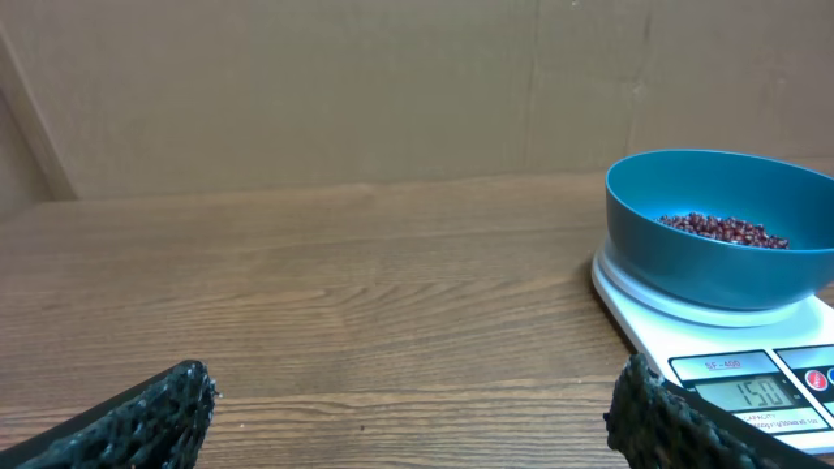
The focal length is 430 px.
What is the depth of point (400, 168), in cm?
61.4
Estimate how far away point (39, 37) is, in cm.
51.5
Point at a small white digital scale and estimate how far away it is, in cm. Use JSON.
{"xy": [751, 358], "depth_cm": 28.0}
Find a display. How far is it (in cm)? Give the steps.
Location: (751, 392)
Endpoints: (742, 379), (745, 410)
Size in pixels = √((745 - 742)² + (410 - 379)²) = 31 px
True size ≈ 2.0 cm
Distance = focal length × true size / size in pixels = 430 × 2.0 / 31 = 27.7 cm
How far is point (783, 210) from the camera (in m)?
0.344
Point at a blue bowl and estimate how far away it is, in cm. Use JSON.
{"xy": [757, 189], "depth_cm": 35.7}
